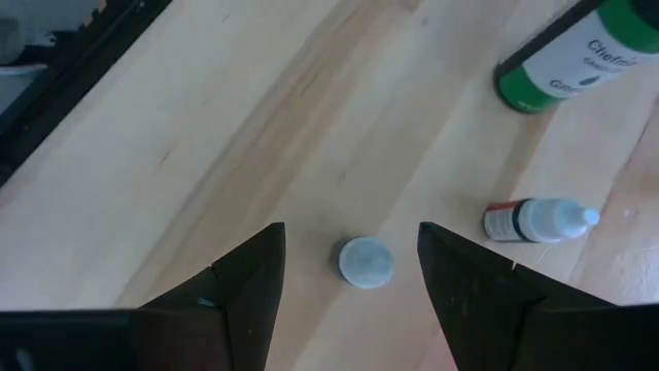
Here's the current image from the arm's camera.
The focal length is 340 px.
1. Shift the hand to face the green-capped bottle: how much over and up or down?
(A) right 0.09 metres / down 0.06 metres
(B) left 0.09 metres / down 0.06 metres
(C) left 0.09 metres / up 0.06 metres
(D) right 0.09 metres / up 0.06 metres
(D) right 0.09 metres / up 0.06 metres
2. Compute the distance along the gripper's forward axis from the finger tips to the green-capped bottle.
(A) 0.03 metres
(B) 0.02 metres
(A) 0.03 metres
